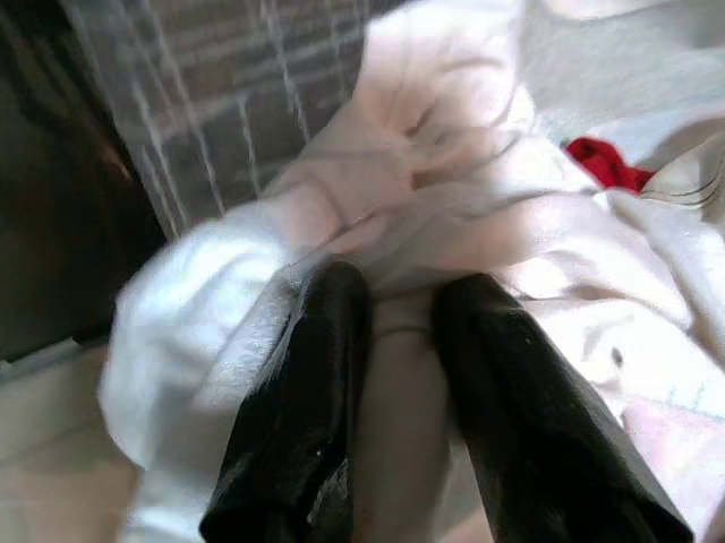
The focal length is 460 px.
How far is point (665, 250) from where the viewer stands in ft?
0.377

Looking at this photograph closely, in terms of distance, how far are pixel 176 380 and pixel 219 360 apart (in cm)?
1.2

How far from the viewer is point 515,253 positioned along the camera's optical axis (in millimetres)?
96

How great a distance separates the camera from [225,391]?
0.286ft

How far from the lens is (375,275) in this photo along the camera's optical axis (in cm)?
10.1

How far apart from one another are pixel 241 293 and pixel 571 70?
14.8 centimetres

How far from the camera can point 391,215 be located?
110 mm

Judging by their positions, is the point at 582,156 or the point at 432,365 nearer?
the point at 432,365

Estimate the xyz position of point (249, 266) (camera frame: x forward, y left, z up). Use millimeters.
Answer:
(102, 25, 0)

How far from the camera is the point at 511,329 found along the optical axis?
0.237ft

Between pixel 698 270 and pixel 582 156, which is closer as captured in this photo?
pixel 698 270

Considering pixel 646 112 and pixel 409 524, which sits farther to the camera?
pixel 646 112

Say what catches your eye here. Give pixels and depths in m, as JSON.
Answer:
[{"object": "white garment", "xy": [228, 307], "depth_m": 0.100}]

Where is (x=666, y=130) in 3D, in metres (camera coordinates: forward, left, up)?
(0.177, -0.118, 0.053)

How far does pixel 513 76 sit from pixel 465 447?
0.375ft

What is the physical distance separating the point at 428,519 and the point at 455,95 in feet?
0.383

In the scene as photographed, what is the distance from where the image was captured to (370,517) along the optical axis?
2.91 inches

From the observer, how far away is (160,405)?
0.317 feet
